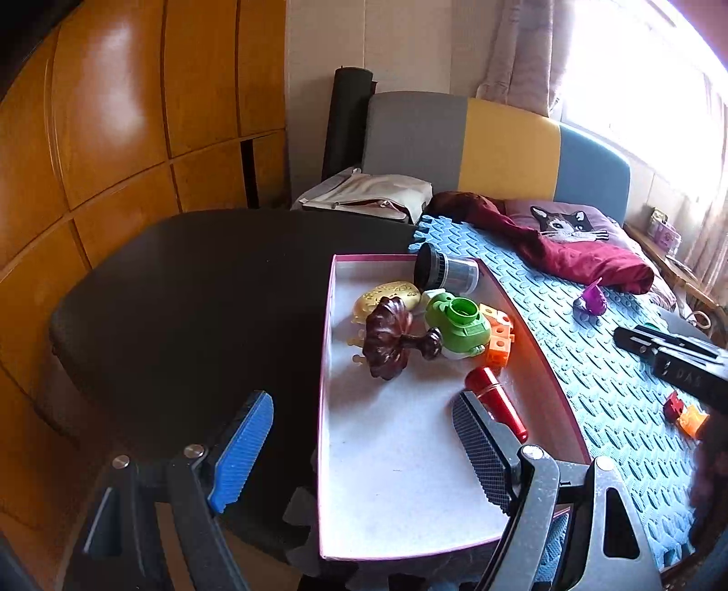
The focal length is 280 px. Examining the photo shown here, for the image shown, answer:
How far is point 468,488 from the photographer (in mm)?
156

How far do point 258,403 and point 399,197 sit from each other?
0.625 metres

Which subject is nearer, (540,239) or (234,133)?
(540,239)

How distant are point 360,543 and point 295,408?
0.394 feet

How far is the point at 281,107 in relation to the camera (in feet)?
3.555

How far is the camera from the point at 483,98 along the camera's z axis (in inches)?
32.45

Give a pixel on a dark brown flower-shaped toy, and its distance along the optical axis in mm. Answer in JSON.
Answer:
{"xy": [387, 339], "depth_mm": 202}

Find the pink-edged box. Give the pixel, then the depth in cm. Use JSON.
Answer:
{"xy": [326, 364], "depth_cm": 20.8}

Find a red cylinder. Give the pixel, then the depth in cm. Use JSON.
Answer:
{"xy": [498, 400], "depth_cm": 18.6}

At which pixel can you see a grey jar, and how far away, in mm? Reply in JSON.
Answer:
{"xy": [448, 273], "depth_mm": 287}

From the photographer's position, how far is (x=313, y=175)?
4.400 feet

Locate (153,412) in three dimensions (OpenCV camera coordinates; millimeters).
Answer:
(-200, 91, 202)

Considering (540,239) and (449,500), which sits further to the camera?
(540,239)

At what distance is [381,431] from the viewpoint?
0.192m

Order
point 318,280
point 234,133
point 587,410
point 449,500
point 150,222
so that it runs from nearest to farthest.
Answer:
point 449,500 < point 587,410 < point 318,280 < point 150,222 < point 234,133

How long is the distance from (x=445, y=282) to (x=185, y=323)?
0.313 m

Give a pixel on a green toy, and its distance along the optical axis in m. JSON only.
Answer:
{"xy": [457, 325], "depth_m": 0.225}

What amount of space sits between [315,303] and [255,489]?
0.712ft

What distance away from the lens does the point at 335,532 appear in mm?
135

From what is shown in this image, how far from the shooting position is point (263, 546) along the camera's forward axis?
13.0 cm

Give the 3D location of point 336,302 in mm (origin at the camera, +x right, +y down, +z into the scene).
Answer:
(-27, -17, 302)

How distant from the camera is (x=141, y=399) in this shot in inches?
8.31
